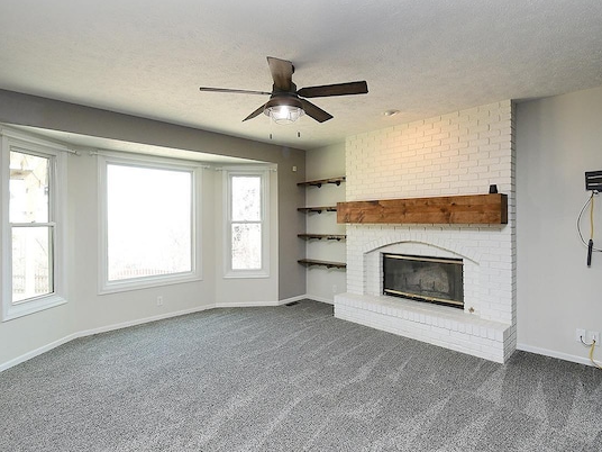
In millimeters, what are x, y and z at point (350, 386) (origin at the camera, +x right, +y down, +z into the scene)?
(414, 1340, 2839)

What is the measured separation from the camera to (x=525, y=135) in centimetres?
358

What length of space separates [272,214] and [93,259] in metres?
2.59

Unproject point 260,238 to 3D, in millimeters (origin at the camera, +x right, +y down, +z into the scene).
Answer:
(-677, 215, 5555)

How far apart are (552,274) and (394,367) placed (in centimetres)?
184

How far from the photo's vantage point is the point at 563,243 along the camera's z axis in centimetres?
338

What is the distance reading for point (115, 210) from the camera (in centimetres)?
441

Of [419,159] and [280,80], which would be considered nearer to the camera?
[280,80]

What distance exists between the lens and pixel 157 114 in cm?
385

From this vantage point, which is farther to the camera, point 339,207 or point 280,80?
point 339,207

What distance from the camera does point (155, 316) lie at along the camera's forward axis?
15.4 ft

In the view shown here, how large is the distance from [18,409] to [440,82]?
427 centimetres

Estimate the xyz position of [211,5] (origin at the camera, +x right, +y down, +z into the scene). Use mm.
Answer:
(-503, -1237, 1912)

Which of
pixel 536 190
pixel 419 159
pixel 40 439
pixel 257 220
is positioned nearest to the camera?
pixel 40 439

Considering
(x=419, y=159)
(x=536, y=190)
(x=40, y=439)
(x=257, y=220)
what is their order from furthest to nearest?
(x=257, y=220), (x=419, y=159), (x=536, y=190), (x=40, y=439)

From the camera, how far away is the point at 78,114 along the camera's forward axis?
3.51 metres

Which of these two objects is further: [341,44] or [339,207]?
[339,207]

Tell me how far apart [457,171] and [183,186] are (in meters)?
3.71

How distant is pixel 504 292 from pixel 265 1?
348 centimetres

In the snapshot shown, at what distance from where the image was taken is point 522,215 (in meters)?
3.60

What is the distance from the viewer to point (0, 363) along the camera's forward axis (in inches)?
122

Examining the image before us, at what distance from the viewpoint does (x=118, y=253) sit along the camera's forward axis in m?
4.44

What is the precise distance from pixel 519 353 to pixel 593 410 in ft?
3.57
